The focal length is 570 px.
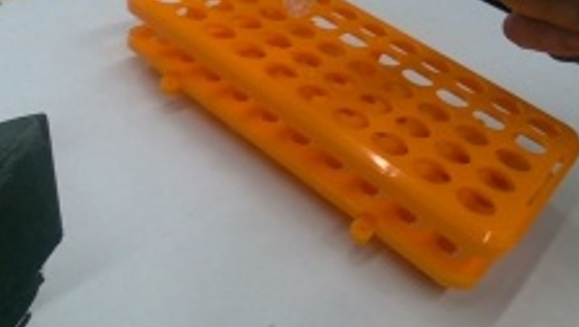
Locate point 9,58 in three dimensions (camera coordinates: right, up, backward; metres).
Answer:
(-0.166, 0.062, -0.324)

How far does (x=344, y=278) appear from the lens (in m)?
0.26

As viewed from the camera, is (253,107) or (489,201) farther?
(253,107)

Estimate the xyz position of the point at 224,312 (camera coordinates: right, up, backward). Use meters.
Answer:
(-0.027, -0.061, -0.234)

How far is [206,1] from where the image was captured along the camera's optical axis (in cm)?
32.9

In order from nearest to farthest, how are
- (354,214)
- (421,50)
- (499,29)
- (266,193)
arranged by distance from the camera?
1. (354,214)
2. (266,193)
3. (421,50)
4. (499,29)

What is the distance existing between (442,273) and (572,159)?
10.6cm

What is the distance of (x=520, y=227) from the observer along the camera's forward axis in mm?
243

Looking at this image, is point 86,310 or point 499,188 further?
point 499,188

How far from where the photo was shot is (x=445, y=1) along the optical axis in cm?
53.7

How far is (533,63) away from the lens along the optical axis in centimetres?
47.7

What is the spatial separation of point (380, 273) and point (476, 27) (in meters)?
0.32

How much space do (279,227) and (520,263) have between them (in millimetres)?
126

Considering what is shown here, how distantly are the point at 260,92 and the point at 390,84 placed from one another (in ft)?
0.24

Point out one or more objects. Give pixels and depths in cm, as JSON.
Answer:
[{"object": "rack", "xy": [372, 125], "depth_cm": 26.9}]

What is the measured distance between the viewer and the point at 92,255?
239 mm

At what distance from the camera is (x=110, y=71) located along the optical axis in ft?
1.11

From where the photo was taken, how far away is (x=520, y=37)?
269 millimetres
